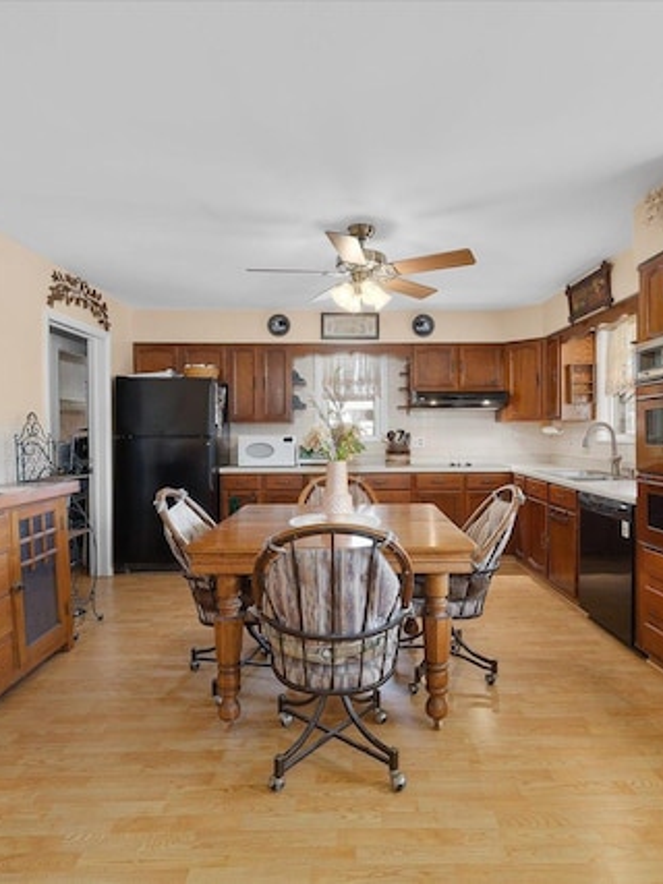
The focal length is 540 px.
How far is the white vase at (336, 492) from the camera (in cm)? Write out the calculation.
Opposite edges: (332, 460), (340, 516)
True size ≈ 26.2 cm
Size in the image = √((340 - 332)² + (516 - 460)²) = 57 px
Distance = focal length × true size / size in the image = 540 × 26.2 / 57 = 248.2 cm
